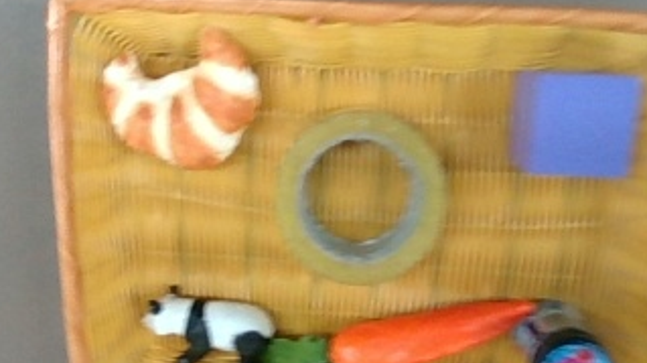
Query: Determine the bigger item in real life: the tape or the light orange-yellow woven basket at [607, 246].
Result: The light orange-yellow woven basket
Query: In the picture, is the tape further left or further right than the light orange-yellow woven basket at [607, 246]?
Result: Left
